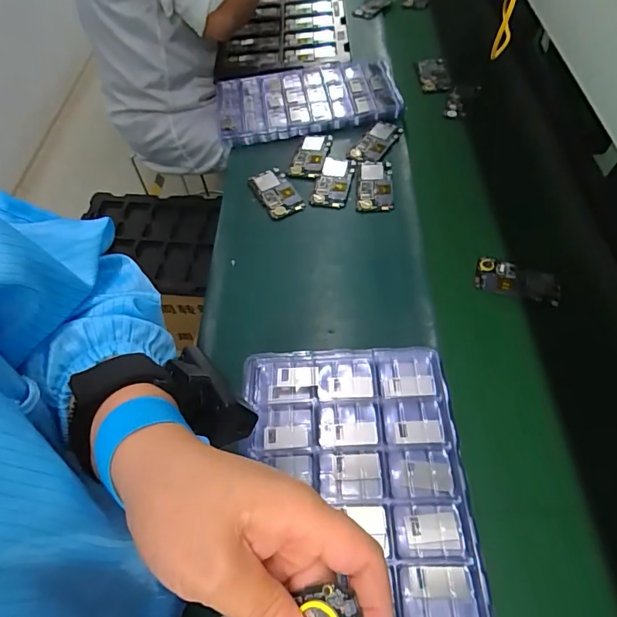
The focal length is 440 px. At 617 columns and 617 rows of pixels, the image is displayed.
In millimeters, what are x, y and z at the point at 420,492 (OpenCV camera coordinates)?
(100, 165, 393)

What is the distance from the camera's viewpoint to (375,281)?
0.660m

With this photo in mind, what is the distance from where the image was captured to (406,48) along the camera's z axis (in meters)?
0.868

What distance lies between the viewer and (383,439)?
419mm

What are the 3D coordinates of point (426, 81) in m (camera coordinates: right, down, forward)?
(0.227, -0.437, 0.843)

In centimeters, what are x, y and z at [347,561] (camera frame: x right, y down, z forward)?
(1.6, 10.4, 18.0)

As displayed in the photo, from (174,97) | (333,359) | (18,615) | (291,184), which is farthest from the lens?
(174,97)

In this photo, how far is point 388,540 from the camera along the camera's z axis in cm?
37.4

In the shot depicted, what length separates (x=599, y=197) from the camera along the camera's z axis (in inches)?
25.84

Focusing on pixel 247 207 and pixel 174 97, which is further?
pixel 174 97

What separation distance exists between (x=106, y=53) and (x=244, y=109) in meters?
0.322

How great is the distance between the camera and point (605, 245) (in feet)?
2.092

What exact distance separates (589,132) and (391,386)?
573 millimetres

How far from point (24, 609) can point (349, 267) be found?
0.560 m

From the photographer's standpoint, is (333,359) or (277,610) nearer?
(277,610)

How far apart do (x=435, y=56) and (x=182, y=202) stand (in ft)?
2.253

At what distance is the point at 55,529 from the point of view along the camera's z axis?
18.8cm

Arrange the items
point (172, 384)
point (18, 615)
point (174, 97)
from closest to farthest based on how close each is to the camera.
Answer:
point (18, 615), point (172, 384), point (174, 97)

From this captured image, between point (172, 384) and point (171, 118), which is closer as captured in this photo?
point (172, 384)

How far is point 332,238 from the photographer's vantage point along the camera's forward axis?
0.709 metres

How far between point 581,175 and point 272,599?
29.82 inches

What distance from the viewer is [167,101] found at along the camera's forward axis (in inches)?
38.48

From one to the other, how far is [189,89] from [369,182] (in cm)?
50.7
